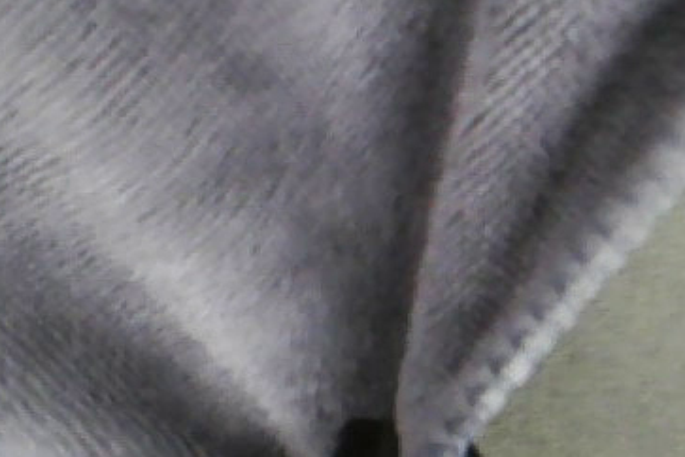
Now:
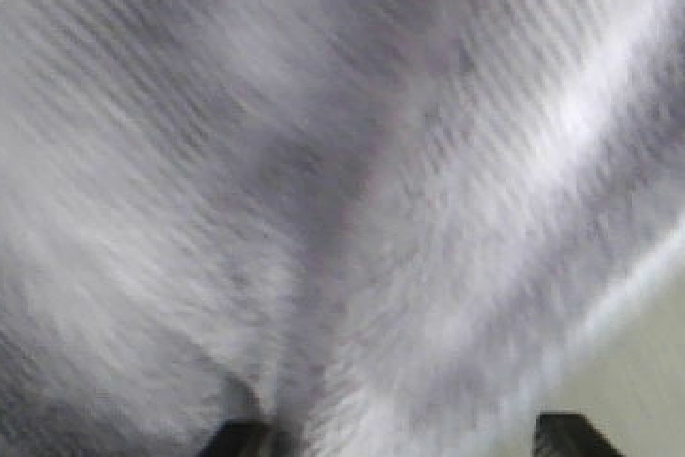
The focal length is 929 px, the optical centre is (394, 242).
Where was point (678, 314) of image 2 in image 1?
[673, 277]
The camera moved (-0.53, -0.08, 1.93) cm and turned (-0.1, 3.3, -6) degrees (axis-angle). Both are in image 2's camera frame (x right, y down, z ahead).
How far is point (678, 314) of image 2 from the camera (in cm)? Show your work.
Same point in image 1: (673, 277)
Lens distortion: small
Corrected for the turn = (673, 277) rotated by (0.1, -3.3, 6) degrees = (611, 301)
Parallax in x = 611 - 678 = -67 px
Pixels from centre = 611 - 394 = 217 px
Depth = (focal length × move right - pixels from centre × move ahead) / parallax = (929 × (-0.53) - 217 × 1.93) / (-67) = (-492.37 - 418.81) / (-67) = -911.18 / (-67) = 13.6 cm
